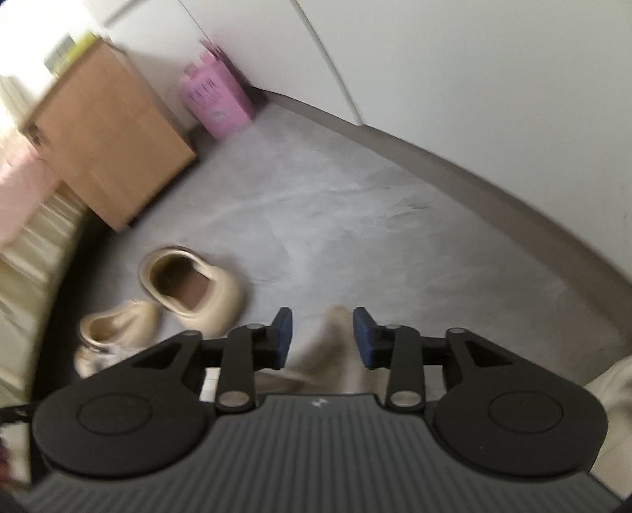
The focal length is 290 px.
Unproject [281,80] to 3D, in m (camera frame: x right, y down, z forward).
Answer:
(-0.082, -0.359, 0.567)

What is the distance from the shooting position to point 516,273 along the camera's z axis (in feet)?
0.810

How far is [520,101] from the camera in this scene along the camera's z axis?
140 mm

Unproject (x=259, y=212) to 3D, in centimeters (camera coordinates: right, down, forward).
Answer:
(-11.2, -6.1, 54.1)

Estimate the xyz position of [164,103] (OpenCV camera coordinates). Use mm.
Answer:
(-647, -587, 1000)

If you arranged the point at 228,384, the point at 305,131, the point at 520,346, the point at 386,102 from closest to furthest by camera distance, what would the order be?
the point at 228,384 → the point at 520,346 → the point at 386,102 → the point at 305,131

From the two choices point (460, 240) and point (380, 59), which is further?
point (460, 240)

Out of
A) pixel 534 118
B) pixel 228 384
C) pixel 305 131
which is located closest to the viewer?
pixel 228 384

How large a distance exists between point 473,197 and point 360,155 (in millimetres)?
245

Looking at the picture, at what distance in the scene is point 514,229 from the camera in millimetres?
263

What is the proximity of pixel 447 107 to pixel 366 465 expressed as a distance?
0.256 m

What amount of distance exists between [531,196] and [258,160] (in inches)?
24.56

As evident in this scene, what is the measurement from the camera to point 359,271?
347 millimetres

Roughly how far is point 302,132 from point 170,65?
86.0 centimetres

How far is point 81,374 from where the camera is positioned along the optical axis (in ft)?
1.343

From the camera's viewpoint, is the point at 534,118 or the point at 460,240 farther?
the point at 460,240

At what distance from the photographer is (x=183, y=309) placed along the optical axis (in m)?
0.387

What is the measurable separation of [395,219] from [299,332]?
185 mm

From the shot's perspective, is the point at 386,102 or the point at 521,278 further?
the point at 386,102

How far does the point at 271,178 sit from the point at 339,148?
15.6 cm

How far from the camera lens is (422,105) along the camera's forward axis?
0.804 ft

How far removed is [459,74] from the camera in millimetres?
172

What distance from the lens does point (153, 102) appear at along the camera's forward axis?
74.0 cm
